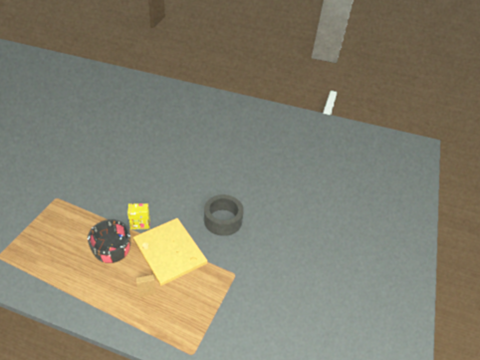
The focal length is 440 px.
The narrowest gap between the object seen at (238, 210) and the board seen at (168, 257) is 0.056 metres.
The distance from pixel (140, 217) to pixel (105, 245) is 0.114 metres.
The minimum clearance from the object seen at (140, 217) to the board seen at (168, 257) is 0.014 metres.
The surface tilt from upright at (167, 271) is 89°.
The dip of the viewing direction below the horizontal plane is 45°.
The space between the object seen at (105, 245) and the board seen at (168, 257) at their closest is 0.009 metres.
